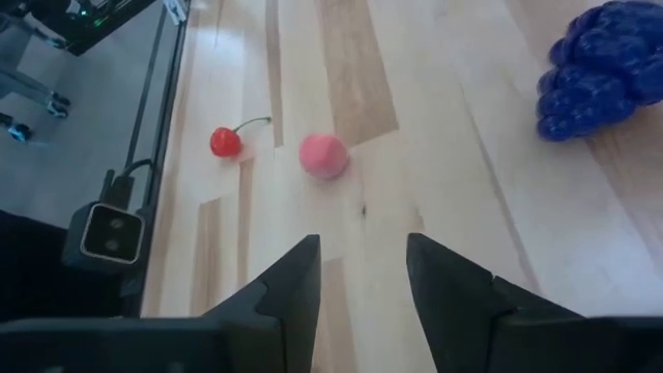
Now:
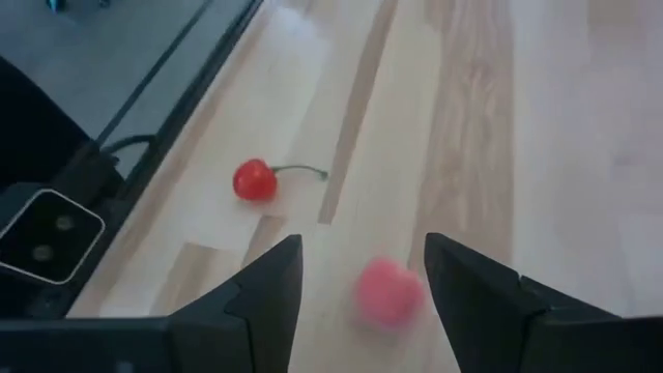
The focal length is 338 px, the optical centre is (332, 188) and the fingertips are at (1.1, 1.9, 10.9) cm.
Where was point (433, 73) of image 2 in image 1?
[315, 20]
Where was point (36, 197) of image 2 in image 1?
[93, 210]
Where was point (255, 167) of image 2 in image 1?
[220, 132]
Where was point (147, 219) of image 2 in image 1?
[170, 203]
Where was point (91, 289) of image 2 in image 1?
[154, 259]
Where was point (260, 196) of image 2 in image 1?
[232, 150]
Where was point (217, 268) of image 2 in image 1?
[224, 209]
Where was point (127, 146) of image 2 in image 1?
[136, 169]
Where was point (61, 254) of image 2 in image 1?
[123, 244]
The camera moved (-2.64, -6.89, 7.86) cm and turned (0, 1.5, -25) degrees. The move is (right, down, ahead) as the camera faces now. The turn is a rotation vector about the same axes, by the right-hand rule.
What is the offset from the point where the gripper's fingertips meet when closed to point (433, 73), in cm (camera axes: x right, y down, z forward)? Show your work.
Match in image 1: (315, 20)
Lens distortion: small
With the camera's turn undone = (315, 20) rotated by (0, -1.5, 25) degrees = (379, 27)
Disparity in x = 379 − 433 = -54 px
Pixels from centre = 379 − 332 = 47 px
Depth = (focal length × move right − pixels from centre × move ahead) / disparity = (338 × (-2.64) − 47 × 7.86) / (-54) = (-892.32 − 369.42) / (-54) = -1261.74 / (-54) = 23.4 cm
Right of the camera = (x − centre x) × depth / focal length = (433 − 332) × 23.4 / 338 = 7.0 cm
Down from the camera = (y − centre y) × depth / focal length = (73 − 188) × 23.4 / 338 = -8.0 cm
Offset = (right, down, depth) − fingertips = (7.0, -8.0, 23.4) − (1.1, 1.9, 10.9) = (5.9, -9.9, 12.5) cm
Would the fingertips close on that exact spot? no
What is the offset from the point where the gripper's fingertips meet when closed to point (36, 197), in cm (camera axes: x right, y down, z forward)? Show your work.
Match in image 1: (93, 210)
Lens distortion: small
With the camera's turn undone = (93, 210) rotated by (0, -1.5, 25) degrees = (93, 103)
Disparity in y = 103 − 197 = -94 px
Pixels from centre = 103 − 188 = -85 px
Depth = (focal length × move down − pixels from centre × move ahead) / disparity = (338 × (-6.89) − (-85) × 7.86) / (-94) = (-2328.82 − (-668.1)) / (-94) = -1660.72 / (-94) = 17.7 cm
Right of the camera ≈ -15.7 cm
Down from the camera ≈ 0.5 cm
Offset = (right, down, depth) − fingertips = (-15.7, 0.5, 17.7) − (1.1, 1.9, 10.9) = (-16.8, -1.4, 6.8) cm
Would the fingertips close on that exact spot? no
